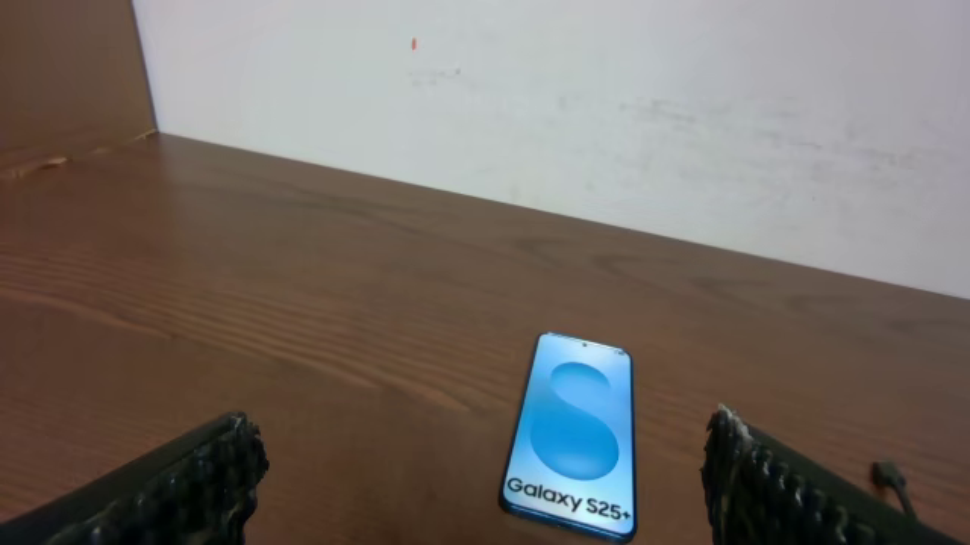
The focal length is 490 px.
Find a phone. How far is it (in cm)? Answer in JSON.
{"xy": [570, 467], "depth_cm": 28.4}
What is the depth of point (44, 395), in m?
0.284
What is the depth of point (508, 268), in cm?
48.7
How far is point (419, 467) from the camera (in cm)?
28.0
